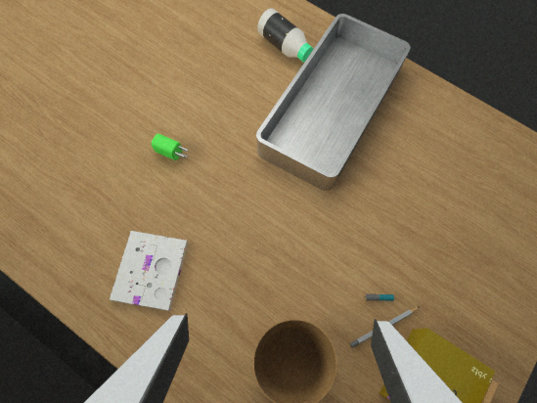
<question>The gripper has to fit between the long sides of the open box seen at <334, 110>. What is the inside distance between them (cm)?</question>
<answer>14</answer>
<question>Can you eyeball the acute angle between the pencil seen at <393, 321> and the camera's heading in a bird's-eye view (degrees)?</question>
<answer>64</answer>
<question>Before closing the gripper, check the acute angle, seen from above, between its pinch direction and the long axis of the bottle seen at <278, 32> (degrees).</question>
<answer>43</answer>
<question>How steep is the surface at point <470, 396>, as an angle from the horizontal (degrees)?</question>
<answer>0</answer>
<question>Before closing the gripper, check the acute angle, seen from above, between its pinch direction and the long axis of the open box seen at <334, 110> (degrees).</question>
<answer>62</answer>
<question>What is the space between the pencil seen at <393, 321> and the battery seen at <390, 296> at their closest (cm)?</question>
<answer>2</answer>
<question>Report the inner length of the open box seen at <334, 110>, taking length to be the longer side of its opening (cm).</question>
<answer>30</answer>
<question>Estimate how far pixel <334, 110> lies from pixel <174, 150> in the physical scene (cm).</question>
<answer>30</answer>
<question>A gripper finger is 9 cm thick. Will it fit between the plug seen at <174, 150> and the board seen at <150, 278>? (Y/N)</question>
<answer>Y.</answer>
